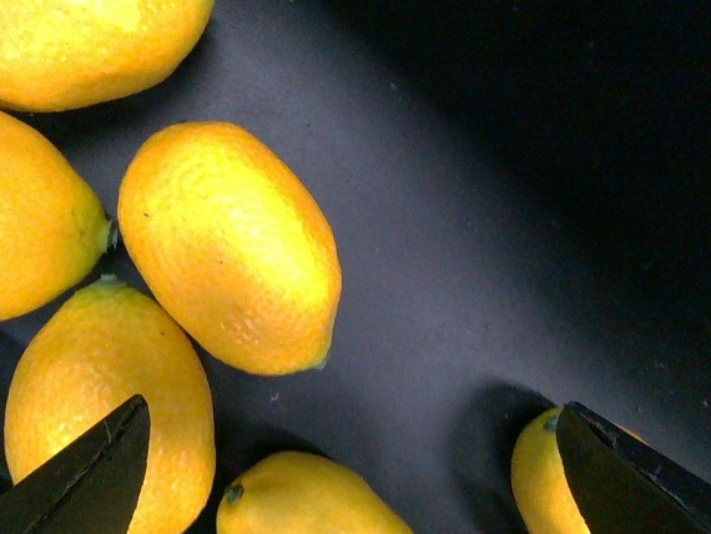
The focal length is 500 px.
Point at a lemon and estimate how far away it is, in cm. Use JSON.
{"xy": [231, 243], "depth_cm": 12.3}
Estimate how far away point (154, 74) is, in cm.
13.2
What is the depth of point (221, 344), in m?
0.136
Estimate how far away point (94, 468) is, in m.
0.077
